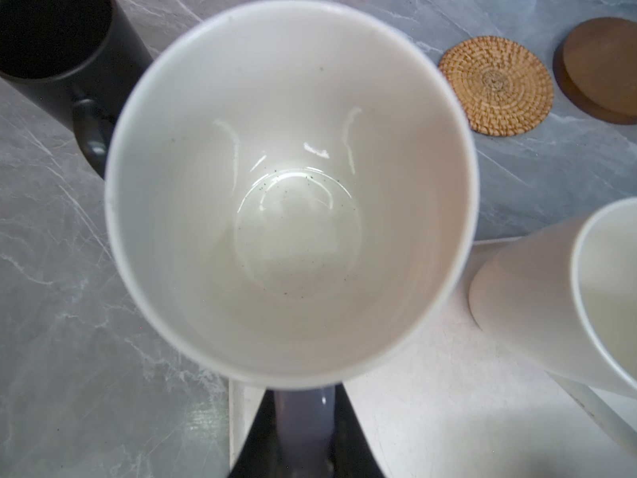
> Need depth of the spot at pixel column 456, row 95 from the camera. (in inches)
10.2 inches
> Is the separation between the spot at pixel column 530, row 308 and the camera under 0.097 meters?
No
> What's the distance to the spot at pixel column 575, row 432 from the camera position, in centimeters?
19.8 centimeters
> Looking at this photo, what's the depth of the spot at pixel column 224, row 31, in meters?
0.062 meters
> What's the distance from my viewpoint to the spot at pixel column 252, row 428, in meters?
0.064 meters
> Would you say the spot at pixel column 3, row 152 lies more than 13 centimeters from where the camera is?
Yes
